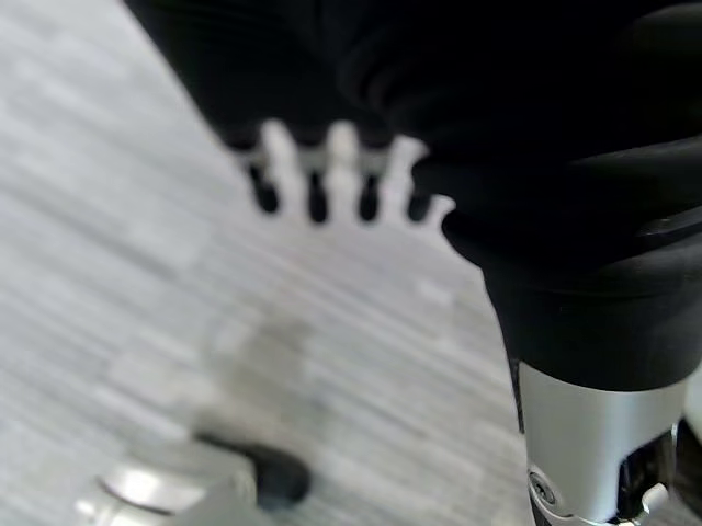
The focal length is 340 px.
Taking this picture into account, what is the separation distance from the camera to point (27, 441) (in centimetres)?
44.7

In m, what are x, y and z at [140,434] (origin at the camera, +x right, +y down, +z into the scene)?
(-0.294, 0.205, 0.468)

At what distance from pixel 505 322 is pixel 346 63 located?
77 millimetres

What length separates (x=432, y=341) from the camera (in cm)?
56.3

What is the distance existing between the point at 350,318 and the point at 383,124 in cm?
45.9

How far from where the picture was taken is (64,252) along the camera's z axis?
52.8 cm

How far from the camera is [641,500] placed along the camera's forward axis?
10.6 centimetres

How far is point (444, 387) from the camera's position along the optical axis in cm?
54.3

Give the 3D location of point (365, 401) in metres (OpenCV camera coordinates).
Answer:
(0.011, 0.180, 0.521)

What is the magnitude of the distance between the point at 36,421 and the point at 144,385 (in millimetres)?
135

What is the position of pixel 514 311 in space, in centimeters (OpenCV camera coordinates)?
(4.1, 0.8, 9.1)

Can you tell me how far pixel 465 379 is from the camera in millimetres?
552

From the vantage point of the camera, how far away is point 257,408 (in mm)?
498

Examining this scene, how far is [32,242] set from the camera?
526 millimetres

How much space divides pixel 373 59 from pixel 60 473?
60.9 centimetres

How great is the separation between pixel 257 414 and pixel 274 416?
2.5cm

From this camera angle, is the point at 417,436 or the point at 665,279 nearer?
the point at 665,279

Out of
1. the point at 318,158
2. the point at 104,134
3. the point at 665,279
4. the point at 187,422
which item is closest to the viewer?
the point at 665,279

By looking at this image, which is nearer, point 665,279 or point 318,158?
point 665,279

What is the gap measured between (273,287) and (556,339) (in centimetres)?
50.0

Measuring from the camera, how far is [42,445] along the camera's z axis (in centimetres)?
44.8

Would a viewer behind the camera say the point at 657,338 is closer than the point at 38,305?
Yes

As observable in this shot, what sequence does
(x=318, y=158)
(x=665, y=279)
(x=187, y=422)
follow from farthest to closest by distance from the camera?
(x=187, y=422), (x=318, y=158), (x=665, y=279)
